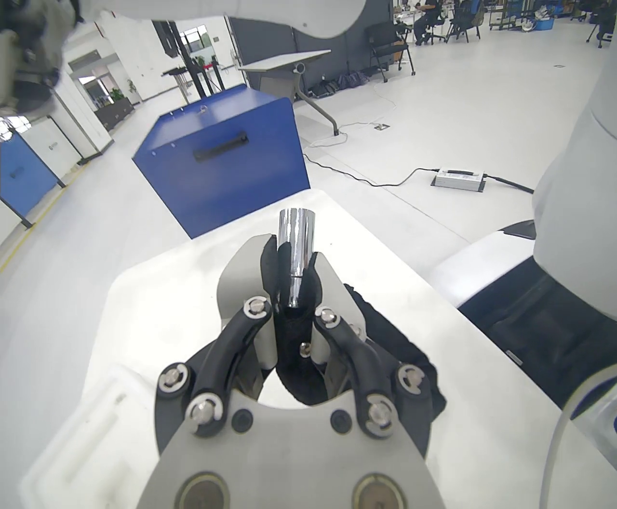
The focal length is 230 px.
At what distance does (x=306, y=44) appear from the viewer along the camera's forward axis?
316.2 cm

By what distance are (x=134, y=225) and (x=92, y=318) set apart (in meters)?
1.01

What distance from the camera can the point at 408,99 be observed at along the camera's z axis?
2.66 metres

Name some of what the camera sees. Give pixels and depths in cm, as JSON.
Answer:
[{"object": "chrome cylinder", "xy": [294, 250], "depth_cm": 12.4}]

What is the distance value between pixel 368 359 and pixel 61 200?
500.6cm

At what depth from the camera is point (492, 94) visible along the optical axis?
7.330 feet

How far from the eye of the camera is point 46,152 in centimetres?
361.2

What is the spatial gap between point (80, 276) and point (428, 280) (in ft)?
7.74

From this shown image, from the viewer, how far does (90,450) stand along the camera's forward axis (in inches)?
10.70

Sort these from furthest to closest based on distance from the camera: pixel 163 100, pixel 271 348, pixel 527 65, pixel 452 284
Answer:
pixel 163 100, pixel 527 65, pixel 452 284, pixel 271 348

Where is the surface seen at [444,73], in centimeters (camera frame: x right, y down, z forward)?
(206.9, -256.9, 300.0)

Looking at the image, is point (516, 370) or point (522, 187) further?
point (522, 187)

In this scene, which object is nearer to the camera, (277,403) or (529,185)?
(277,403)

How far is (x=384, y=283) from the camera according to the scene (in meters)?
0.37

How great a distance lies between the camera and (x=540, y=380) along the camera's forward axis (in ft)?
1.48

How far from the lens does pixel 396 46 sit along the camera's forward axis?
10.975ft

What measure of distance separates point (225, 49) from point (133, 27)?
2.15 metres

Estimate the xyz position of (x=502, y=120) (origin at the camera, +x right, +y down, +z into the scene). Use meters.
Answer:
(1.796, -1.194, 1.853)
